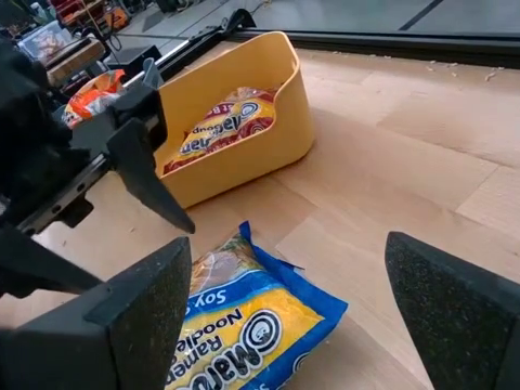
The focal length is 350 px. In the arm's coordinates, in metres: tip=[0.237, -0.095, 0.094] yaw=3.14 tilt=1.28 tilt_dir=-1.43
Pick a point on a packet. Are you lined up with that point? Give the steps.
Packet: at (260, 317)
Spot straight below the gripper: below the image
Error right in the image ≈ -0.041 m
Error up in the image ≈ 0.029 m
Image right, in the arm's axes = (cos(yaw), sin(yaw)) = (cos(3.14), sin(3.14)) = (-1.000, 0.002)
Image up, in the arm's axes = (-sin(yaw), cos(yaw)) = (-0.002, -1.000)
Move = error right × image right + error up × image up = -0.041 × (-1.000, 0.002) + 0.029 × (-0.002, -1.000) = (0.041, -0.029) m
Goal = tip + move = (0.237, -0.095) + (0.041, -0.029) = (0.278, -0.124) m
Distance to move = √(0.041² + (-0.029)²) = 0.050 m
Lined up (within 0.02 m)? 0.050 ≥ 0.02, so no
